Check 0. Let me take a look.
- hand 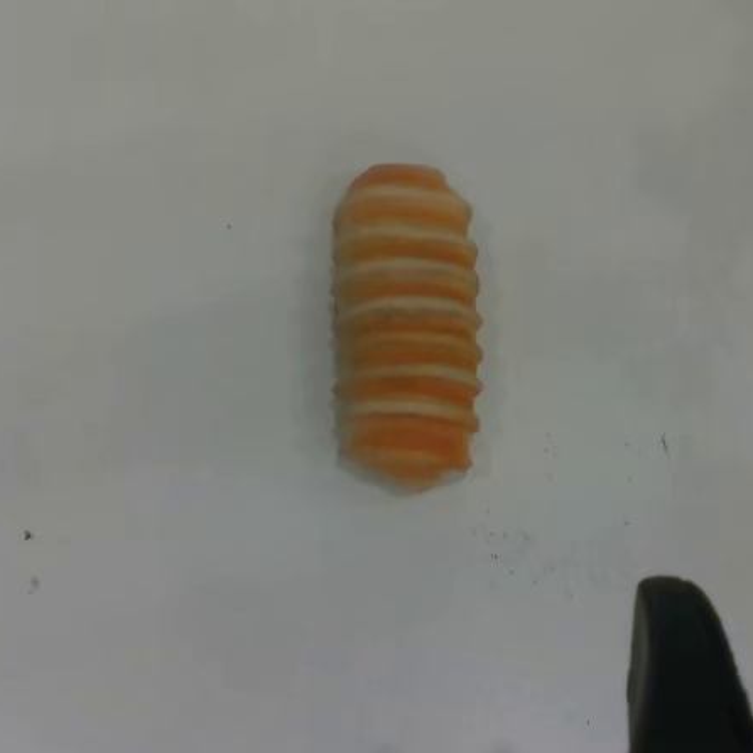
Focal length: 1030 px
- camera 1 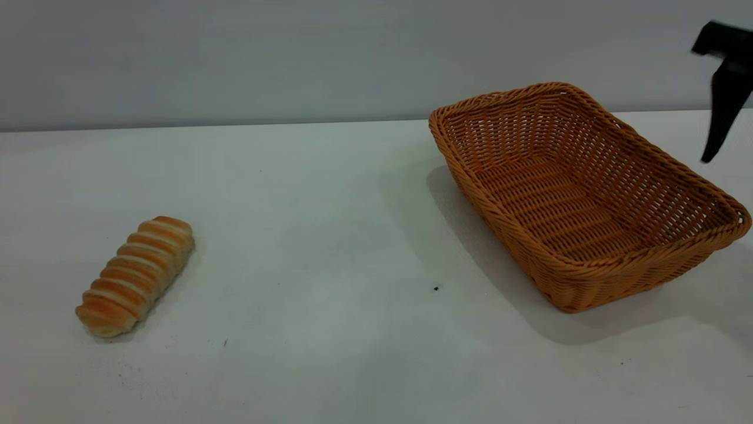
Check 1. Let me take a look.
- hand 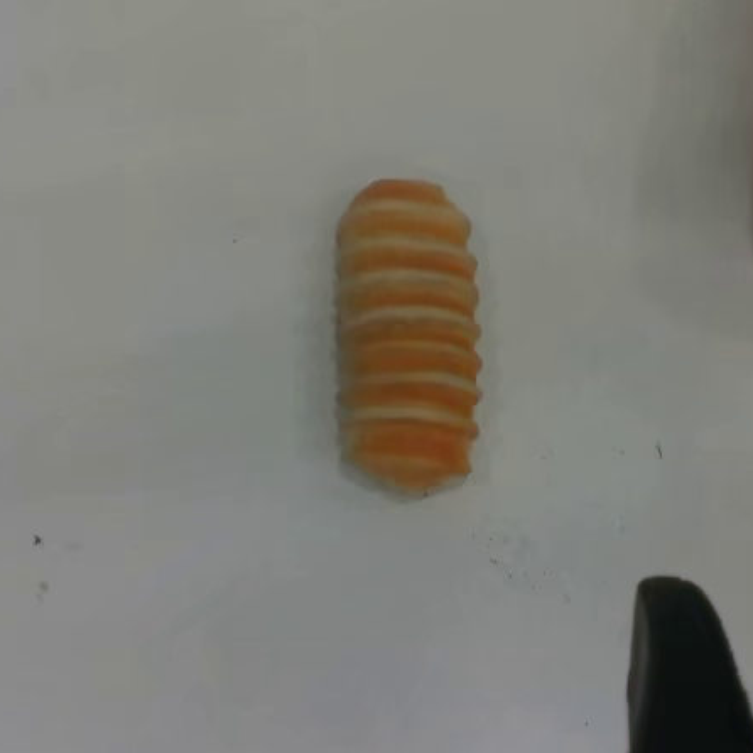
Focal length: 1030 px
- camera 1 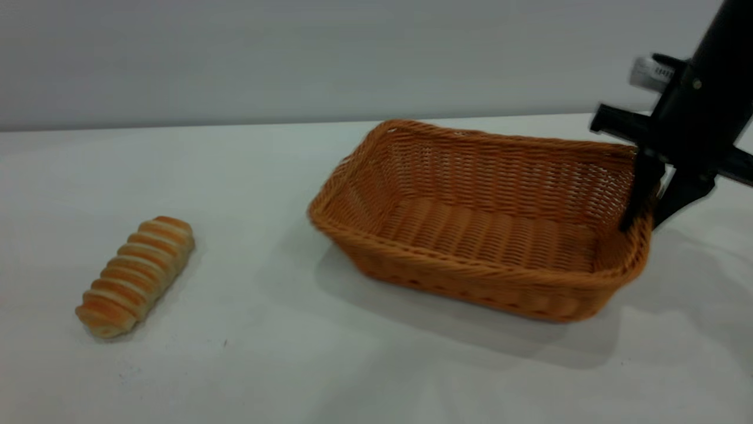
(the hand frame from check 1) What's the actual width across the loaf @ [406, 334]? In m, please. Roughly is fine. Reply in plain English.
I'd estimate 0.06 meters.
